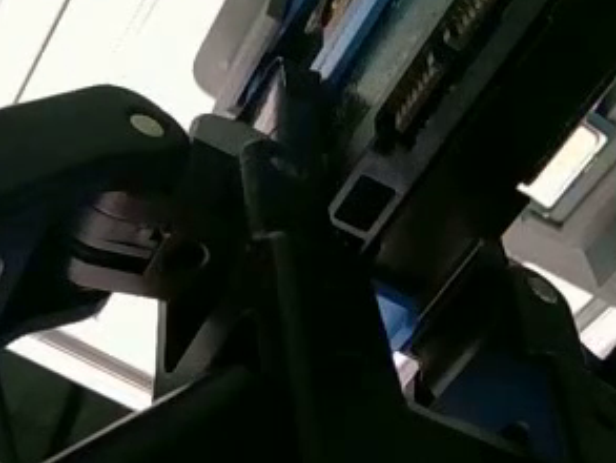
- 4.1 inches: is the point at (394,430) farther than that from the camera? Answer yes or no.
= No
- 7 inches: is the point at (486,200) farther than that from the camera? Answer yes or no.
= No
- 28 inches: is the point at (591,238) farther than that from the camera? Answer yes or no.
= No
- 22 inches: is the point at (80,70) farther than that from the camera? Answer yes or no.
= No
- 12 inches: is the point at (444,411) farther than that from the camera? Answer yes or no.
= No
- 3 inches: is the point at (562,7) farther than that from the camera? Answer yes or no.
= Yes
